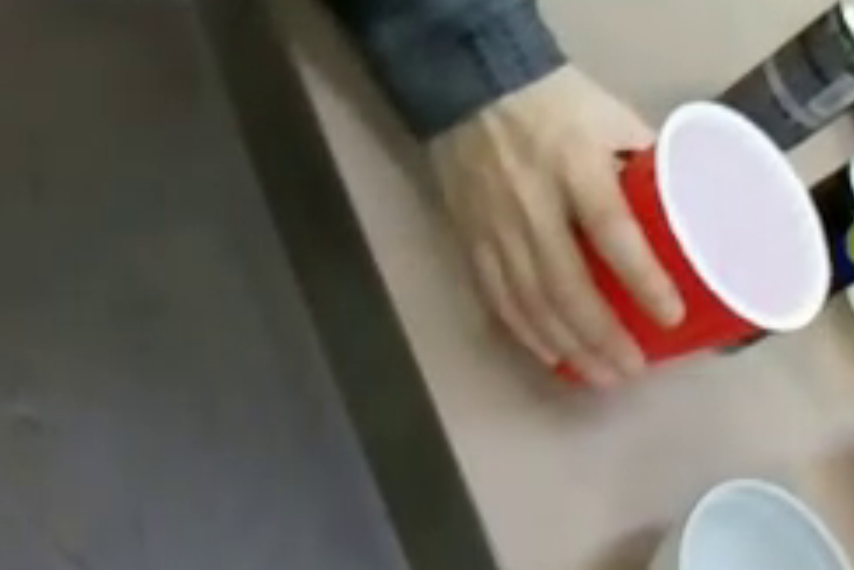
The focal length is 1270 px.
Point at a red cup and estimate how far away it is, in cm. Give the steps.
Location: (719, 197)
Edge pixels: (649, 151), (759, 330)
Size in the image = √((759 − 649)² + (330 − 151)²) = 210 px
Actual size ≈ 8.7 cm
Depth = focal length × actual size / size in the image = 1270 × 8.7 / 210 = 52.6 cm
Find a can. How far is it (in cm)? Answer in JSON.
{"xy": [841, 57], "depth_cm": 64.5}
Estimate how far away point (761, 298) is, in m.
0.531
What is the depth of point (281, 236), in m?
0.469
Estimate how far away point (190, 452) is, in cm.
40.9
